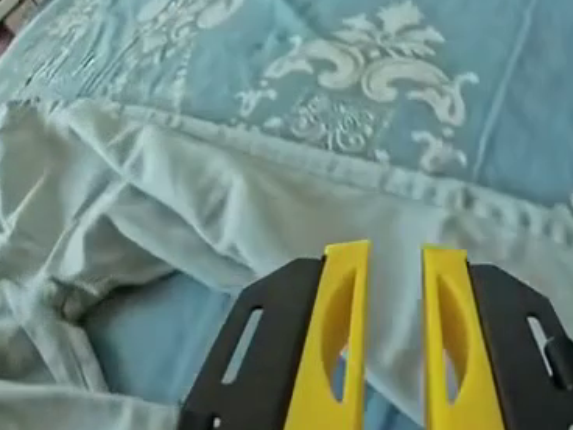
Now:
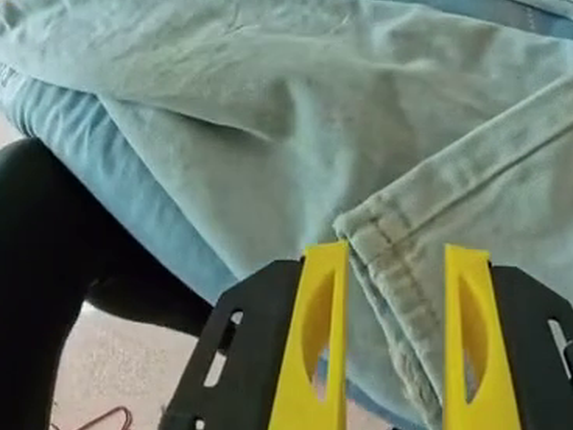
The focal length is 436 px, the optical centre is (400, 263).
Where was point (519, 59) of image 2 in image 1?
out of view
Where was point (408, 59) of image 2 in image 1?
out of view
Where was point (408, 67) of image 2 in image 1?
out of view
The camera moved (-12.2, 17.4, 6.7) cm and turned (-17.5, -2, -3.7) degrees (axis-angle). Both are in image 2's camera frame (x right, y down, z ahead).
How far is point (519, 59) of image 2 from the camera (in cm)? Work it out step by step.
In image 1: out of view, so can't triangulate
Depth by eye ~ 22.3 cm
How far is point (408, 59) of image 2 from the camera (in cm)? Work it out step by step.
In image 1: out of view, so can't triangulate
Depth by eye ~ 22.7 cm
